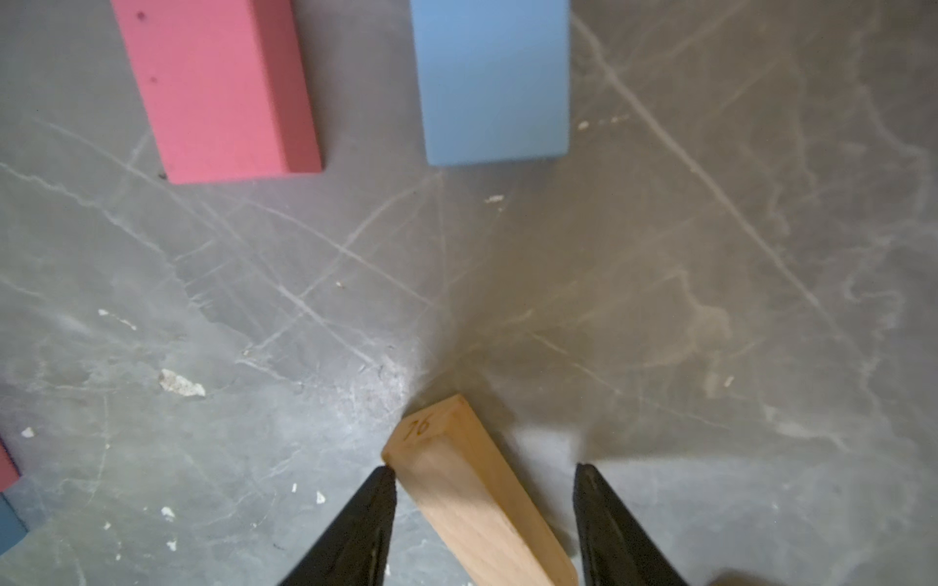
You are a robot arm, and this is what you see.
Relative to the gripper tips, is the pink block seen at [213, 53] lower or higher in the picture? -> higher
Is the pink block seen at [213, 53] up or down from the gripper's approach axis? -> up
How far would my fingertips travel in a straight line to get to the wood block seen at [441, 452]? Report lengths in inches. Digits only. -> 0.7
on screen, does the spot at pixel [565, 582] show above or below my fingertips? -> below
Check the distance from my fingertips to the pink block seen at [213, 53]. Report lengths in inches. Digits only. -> 4.5
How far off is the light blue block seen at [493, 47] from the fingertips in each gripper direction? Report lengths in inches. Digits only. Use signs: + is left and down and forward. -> -0.1, -3.9, +0.4
